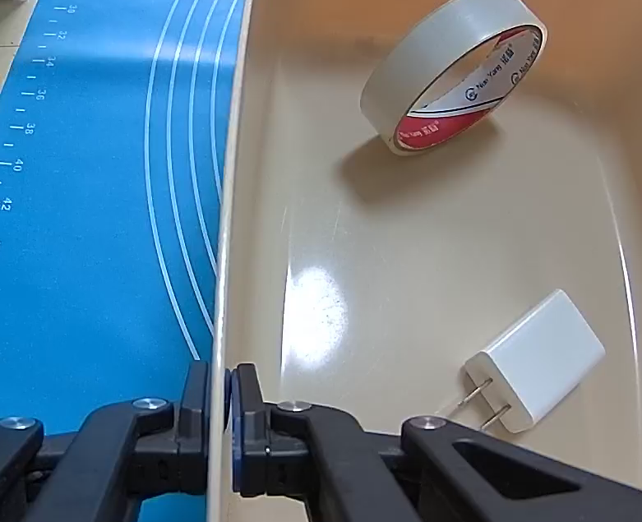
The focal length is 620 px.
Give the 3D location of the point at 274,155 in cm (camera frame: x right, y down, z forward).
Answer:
(-1.9, -4.4, 25.2)

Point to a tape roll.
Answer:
[454,67]

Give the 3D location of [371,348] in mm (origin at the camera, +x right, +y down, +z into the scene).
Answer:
(20, 33, 231)

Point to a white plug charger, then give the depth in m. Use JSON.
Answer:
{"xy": [537, 361], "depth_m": 0.217}

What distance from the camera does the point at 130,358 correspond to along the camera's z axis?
215mm

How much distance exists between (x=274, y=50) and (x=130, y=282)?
0.120 m

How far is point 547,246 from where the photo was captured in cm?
26.3

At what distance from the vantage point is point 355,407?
0.723 feet

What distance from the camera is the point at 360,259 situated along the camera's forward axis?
0.805 feet

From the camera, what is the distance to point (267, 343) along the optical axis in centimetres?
22.1

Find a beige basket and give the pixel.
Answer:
(237, 154)

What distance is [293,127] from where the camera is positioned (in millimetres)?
263

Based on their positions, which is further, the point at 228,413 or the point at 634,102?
the point at 634,102

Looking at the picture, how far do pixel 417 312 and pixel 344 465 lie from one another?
16.4 cm

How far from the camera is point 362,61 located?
28.2 cm

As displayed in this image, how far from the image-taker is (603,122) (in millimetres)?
292

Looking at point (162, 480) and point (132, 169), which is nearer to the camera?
point (162, 480)

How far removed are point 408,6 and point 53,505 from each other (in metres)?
0.260

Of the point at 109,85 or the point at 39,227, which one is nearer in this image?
the point at 39,227

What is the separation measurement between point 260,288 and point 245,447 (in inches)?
5.29
